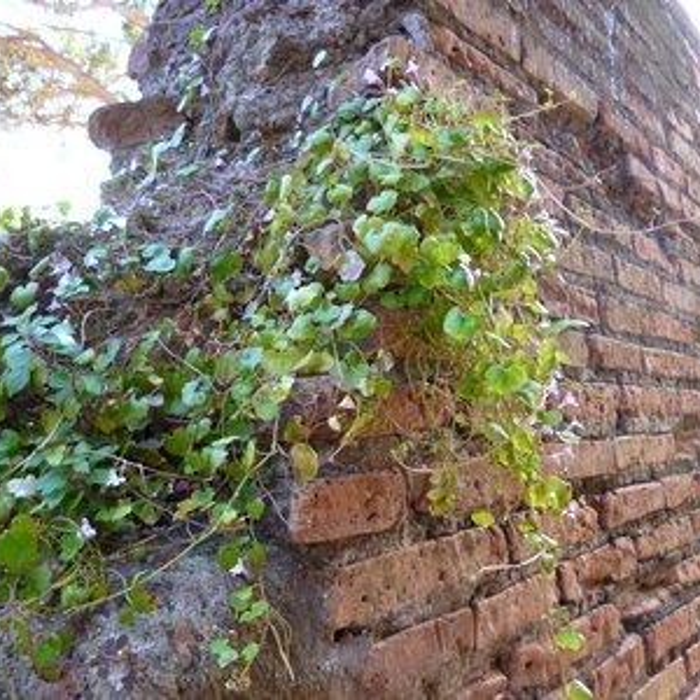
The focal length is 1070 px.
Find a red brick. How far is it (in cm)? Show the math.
Position in the image: (411, 577)
Edge pixels: (327, 607), (505, 544)
Span in pixels = √((505 - 327)² + (607 - 544)²) = 189 px
True span ≈ 13.1 cm
Distance from the camera = focal length · true span / span in pixels = 1070 · 13.1 / 189 = 74.2 cm
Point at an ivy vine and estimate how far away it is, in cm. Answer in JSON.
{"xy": [222, 374], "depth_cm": 72.0}
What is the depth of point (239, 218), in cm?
81.8
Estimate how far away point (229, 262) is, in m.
0.792
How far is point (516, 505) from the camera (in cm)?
84.7
